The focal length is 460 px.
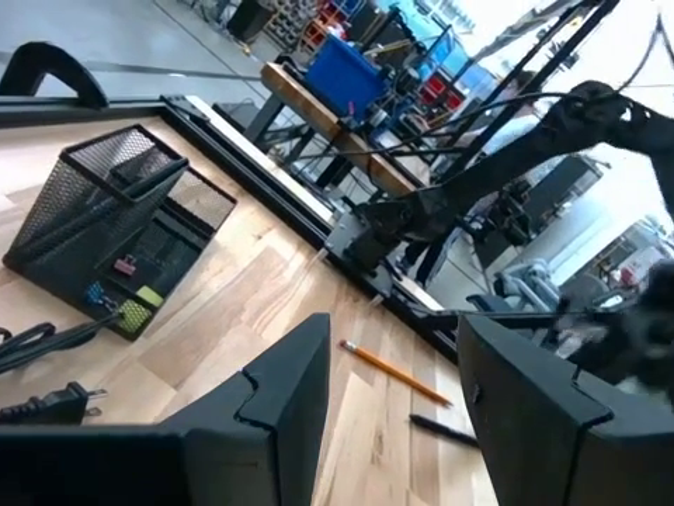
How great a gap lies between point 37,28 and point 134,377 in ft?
10.702

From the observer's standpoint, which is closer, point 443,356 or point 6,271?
point 6,271

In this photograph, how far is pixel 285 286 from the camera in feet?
1.799

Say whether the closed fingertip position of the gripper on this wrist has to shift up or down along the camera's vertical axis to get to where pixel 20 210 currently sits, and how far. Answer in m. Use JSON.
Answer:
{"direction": "up", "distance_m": 0.054}

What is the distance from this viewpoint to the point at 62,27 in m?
2.999

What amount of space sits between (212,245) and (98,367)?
22.1 centimetres

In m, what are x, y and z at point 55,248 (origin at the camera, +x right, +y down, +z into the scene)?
(-0.195, -0.003, 0.324)

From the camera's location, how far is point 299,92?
5.512 ft

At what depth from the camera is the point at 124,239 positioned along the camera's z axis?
14.04 inches

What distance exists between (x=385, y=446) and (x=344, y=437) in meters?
0.054

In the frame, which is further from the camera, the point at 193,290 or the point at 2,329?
the point at 193,290

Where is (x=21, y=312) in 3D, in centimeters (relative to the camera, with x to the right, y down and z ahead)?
(-20.4, 3.9, 30.2)

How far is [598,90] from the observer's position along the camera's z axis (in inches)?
21.20

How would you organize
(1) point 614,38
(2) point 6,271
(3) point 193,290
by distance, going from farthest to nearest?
(1) point 614,38, (3) point 193,290, (2) point 6,271

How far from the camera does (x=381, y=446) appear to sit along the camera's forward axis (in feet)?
1.438

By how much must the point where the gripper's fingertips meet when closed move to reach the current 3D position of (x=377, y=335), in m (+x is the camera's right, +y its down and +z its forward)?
(0.039, 0.090, 0.500)

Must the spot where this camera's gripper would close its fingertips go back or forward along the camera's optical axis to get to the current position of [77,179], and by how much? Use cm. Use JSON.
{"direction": "forward", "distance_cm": 18.2}

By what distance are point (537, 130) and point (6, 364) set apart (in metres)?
0.582

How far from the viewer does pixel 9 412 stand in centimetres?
23.4

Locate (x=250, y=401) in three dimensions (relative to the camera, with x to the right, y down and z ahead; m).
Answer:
(-0.012, 0.021, 0.064)

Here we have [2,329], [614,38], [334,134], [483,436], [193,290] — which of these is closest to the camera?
[483,436]

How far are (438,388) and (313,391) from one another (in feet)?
1.875

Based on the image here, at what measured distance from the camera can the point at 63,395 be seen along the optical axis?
25.5 centimetres

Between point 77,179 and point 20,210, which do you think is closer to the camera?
point 77,179

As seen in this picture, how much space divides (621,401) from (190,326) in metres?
0.374

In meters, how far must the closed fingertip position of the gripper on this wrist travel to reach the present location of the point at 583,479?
0.056

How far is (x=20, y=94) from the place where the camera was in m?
0.522
